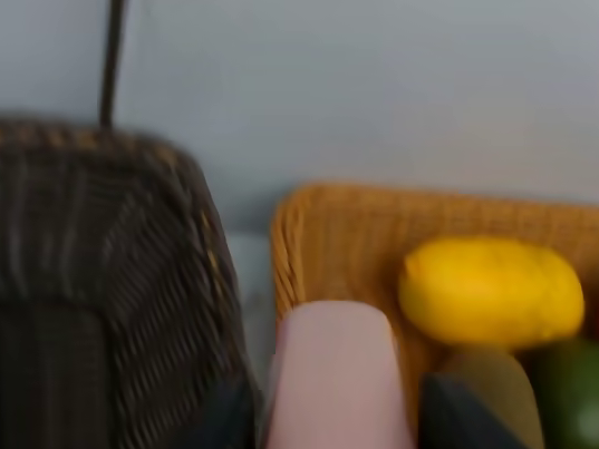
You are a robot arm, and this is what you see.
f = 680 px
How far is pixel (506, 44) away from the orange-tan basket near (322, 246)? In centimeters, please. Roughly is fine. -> 15 centimeters
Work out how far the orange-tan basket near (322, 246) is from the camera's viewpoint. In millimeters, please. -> 394 millimeters
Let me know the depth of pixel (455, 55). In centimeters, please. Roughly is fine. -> 33 centimeters
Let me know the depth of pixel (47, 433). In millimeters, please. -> 334 millimeters
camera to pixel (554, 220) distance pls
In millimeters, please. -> 436 millimeters
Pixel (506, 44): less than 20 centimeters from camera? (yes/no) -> no
